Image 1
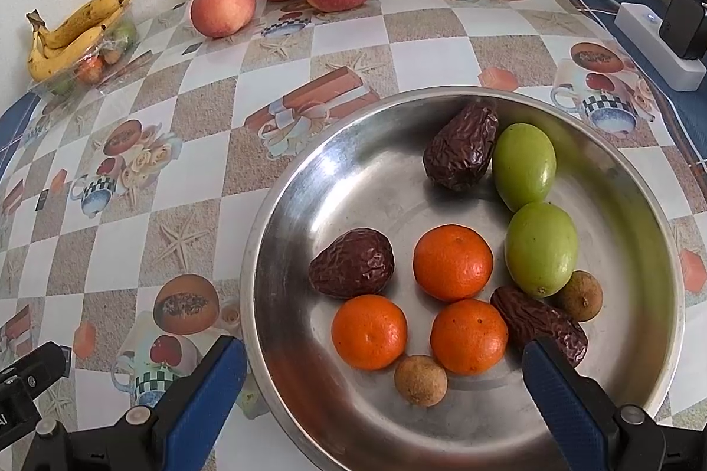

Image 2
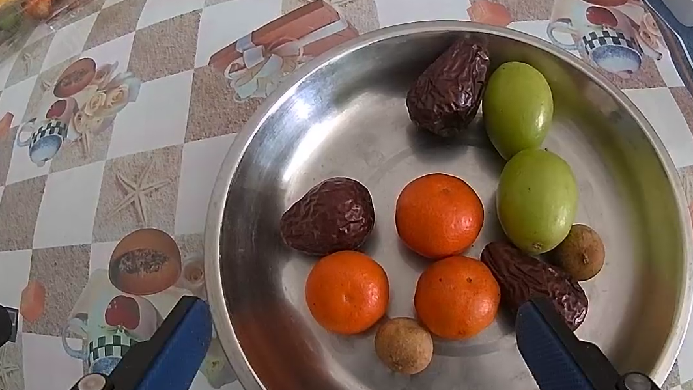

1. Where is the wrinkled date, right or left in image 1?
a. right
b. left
a
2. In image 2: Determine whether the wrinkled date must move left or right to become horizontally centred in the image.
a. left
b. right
a
